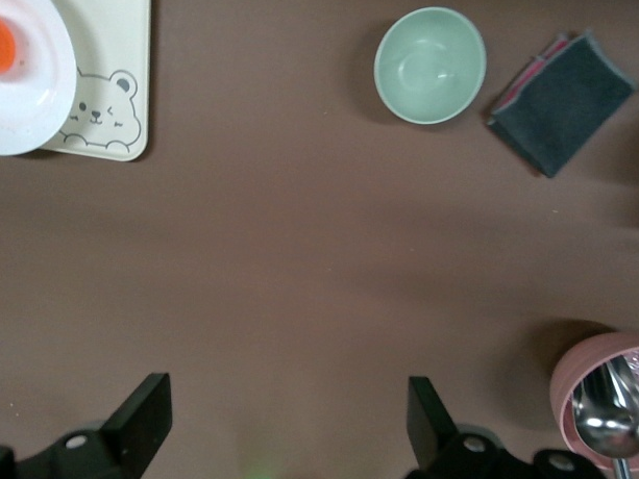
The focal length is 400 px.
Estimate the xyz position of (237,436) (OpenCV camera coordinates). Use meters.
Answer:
(-0.137, 0.328, 0.666)

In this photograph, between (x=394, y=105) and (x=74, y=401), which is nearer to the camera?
(x=394, y=105)

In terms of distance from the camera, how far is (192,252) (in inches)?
22.46

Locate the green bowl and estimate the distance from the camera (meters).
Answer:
(429, 65), 0.473 meters

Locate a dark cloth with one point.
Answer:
(562, 103)

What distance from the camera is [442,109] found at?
470 mm

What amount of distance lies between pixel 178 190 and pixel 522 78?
0.456 m

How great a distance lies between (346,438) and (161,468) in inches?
12.94

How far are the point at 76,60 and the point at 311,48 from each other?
293 millimetres

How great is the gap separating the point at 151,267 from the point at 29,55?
30.4 centimetres

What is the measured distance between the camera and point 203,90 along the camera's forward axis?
1.655 ft

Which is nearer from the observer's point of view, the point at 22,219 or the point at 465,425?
the point at 22,219

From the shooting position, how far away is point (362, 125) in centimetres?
51.0

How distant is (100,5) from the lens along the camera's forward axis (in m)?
0.476

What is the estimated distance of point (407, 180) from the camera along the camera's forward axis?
1.736 feet

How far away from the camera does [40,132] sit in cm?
50.3

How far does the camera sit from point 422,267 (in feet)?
1.852

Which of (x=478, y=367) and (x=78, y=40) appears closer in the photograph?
(x=78, y=40)

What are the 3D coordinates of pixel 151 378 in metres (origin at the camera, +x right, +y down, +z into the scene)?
(-0.060, 0.049, 0.142)
